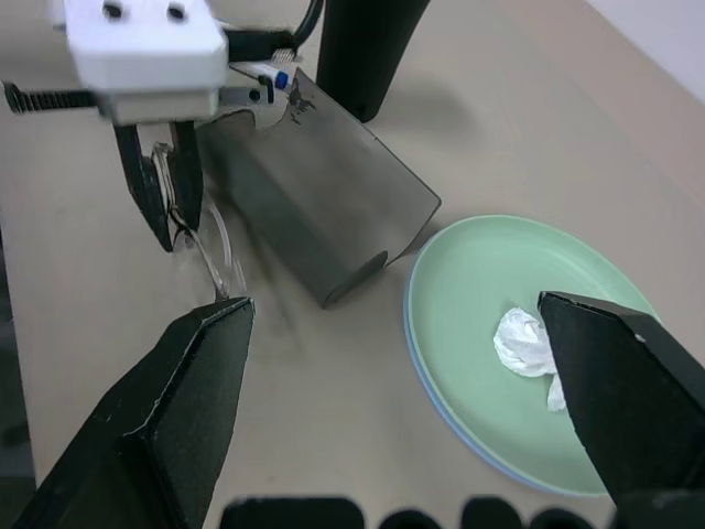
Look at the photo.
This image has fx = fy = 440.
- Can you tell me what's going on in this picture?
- Black gripper jaws reach over a pale table holding a green plate with something white and crumpled on it, while another robot gripper is near a grey metal scoop.
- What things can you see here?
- A plate, crumpled white material, a metal dustpan-like scoop, robot grippers and a table
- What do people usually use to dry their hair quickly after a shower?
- A hair dryer
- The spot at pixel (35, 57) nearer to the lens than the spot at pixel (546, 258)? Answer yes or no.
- Yes
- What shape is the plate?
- Round
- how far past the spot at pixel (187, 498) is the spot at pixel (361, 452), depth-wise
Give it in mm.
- 139 mm
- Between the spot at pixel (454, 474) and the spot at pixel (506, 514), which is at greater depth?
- The spot at pixel (454, 474)
